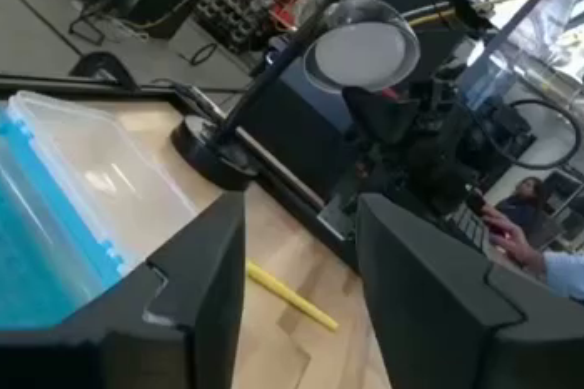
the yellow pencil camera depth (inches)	20.0
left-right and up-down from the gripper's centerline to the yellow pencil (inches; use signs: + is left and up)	-1.8, -11.4
